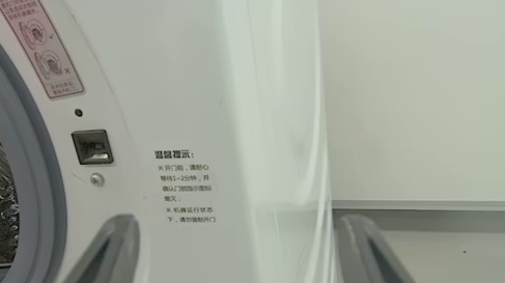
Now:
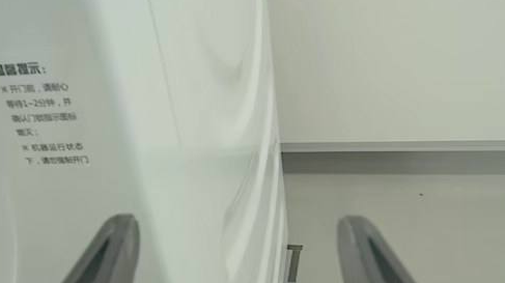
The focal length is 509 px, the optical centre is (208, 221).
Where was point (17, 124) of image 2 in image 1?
[165, 193]
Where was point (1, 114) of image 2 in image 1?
[154, 185]
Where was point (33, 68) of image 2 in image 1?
[185, 154]
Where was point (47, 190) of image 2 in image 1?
[179, 241]
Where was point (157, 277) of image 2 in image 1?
out of view
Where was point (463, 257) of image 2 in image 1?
out of view
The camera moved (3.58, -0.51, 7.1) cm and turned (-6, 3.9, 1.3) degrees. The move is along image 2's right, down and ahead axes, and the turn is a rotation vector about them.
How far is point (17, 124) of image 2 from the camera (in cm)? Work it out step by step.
Match in image 1: (165, 193)
Lens distortion: small
Corrected for the turn = (165, 193) rotated by (6, -3.9, -1.3) degrees = (128, 140)
Shift in x = 128 - 17 = 111 px
Pixels from centre = 128 - 208 = -80 px
Depth = (focal length * move right - pixels from centre * move ahead) / shift = (509 * 3.58 - (-80) * 7.1) / 111 = (1822.22 - (-568)) / 111 = 2390.22 / 111 = 21.5 cm
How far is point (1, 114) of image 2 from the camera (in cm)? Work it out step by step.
Match in image 1: (154, 185)
Lens distortion: small
Corrected for the turn = (154, 185) rotated by (6, -3.9, -1.3) degrees = (116, 132)
Shift in x = 116 - 1 = 115 px
Pixels from centre = 116 - 208 = -92 px
Depth = (focal length * move right - pixels from centre * move ahead) / shift = (509 * 3.58 - (-92) * 7.1) / 115 = (1822.22 - (-653.2)) / 115 = 2475.42 / 115 = 21.5 cm
